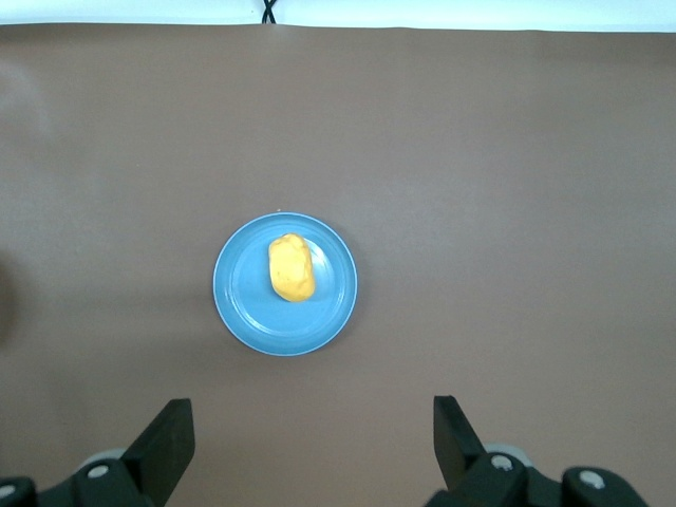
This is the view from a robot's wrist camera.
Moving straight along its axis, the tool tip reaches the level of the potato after 14.8 in.
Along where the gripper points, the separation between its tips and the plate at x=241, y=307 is 15.9 in.
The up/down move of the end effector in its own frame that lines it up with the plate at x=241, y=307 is 2.4 in down.
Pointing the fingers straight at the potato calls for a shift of 2.0 in left and 0.0 in up.
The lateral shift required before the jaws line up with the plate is 4.9 in left.
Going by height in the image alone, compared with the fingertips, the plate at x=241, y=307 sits higher.
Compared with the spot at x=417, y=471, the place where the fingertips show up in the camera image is higher.
